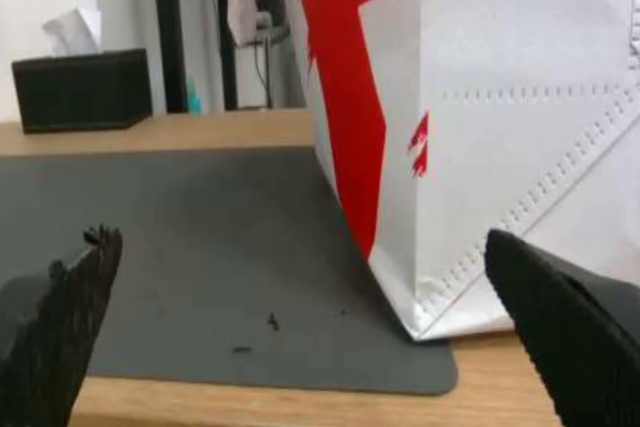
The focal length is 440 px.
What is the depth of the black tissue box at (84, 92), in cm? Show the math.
Actual span ≈ 22.9 cm
Edge pixels: (17, 99), (150, 86)
Span in the image = √((150 - 17)² + (99 - 86)²) = 134 px
Distance = focal length × actual span / span in the image = 440 × 22.9 / 134 = 75.2 cm
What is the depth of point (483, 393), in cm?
21.6
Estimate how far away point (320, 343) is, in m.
0.26
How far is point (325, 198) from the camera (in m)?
0.45
